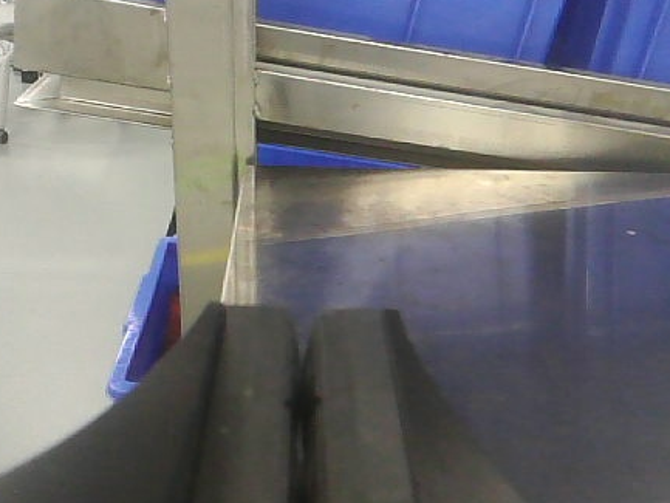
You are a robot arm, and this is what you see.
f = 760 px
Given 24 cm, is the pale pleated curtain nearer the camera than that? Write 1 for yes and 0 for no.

no pale pleated curtain visible

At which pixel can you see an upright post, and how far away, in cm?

x=209, y=73, 57.7 cm

